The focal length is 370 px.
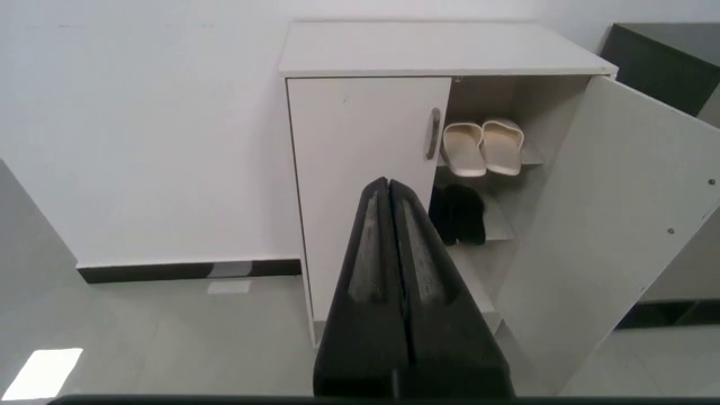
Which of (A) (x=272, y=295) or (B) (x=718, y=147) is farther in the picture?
(A) (x=272, y=295)

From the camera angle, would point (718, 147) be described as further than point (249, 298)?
No

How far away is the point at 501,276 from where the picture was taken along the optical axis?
2.728ft

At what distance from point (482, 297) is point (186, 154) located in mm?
756

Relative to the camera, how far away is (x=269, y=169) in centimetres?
84.4

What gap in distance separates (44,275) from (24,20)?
2.462 ft

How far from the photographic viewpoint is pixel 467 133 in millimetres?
674

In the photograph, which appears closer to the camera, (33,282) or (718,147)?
(718,147)

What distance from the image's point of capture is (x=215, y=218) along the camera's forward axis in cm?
92.9

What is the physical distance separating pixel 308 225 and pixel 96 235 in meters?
0.650

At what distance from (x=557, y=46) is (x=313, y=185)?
443 mm

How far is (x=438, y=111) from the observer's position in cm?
51.9

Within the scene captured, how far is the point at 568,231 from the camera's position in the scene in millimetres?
638

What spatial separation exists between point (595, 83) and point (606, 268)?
0.282m

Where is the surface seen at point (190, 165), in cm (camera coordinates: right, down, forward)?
(-38.0, -9.5, 82.1)

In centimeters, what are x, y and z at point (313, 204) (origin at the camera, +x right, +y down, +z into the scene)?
(-7.8, -0.7, 62.3)

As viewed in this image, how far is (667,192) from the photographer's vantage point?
46.7 centimetres

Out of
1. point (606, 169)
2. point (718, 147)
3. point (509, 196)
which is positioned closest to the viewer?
point (718, 147)

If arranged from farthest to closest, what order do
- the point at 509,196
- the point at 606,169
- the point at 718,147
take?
the point at 509,196, the point at 606,169, the point at 718,147

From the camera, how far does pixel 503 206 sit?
0.827 meters

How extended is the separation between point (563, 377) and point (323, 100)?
0.679 meters

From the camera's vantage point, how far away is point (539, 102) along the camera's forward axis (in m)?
0.675

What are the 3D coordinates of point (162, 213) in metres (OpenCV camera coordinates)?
(-0.487, 0.013, 0.901)
